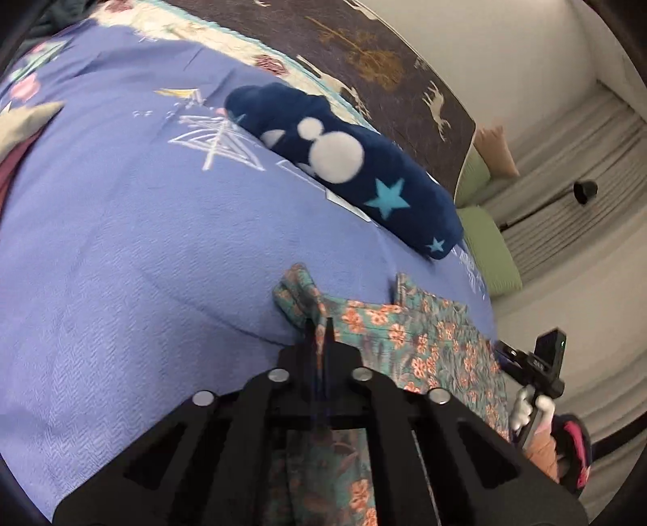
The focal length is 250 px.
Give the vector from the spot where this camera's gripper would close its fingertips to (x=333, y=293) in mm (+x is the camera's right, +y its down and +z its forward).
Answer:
(9, -13, 38)

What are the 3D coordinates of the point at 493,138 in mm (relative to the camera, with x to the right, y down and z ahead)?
(979, -698, 1020)

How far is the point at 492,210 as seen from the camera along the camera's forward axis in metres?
1.313

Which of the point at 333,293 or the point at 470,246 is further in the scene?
the point at 470,246

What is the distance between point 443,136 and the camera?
3.213ft

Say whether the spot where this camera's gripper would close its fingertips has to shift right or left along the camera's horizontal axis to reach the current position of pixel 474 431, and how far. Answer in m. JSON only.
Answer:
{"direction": "right", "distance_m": 0.045}

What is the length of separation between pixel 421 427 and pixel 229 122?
0.290m

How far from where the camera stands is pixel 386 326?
0.163 meters

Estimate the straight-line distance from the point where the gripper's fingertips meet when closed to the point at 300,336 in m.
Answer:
0.013

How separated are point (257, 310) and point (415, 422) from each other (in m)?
0.094

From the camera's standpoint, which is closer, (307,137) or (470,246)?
(307,137)

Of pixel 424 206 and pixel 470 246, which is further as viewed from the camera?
pixel 470 246

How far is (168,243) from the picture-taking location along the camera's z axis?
0.114m

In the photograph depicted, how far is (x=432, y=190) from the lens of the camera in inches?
11.57

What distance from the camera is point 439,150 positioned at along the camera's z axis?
99.2 centimetres

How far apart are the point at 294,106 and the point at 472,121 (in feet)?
4.291

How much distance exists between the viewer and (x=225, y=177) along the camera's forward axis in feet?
0.540

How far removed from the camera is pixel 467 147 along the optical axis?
1.071m

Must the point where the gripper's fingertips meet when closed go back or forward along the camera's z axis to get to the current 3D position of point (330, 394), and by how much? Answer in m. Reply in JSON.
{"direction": "back", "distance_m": 0.053}

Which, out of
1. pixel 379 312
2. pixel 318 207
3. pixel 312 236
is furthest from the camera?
pixel 318 207

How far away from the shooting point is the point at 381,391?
0.072 metres

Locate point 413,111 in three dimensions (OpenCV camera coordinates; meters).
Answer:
(0.400, -0.642, 0.867)

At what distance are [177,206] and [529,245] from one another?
158.6cm

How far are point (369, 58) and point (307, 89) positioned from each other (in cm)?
48.1

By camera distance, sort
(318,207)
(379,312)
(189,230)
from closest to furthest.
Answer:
(189,230), (379,312), (318,207)

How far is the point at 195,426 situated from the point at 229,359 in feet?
0.166

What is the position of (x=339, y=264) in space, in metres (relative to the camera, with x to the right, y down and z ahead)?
(0.014, 0.002, 0.188)
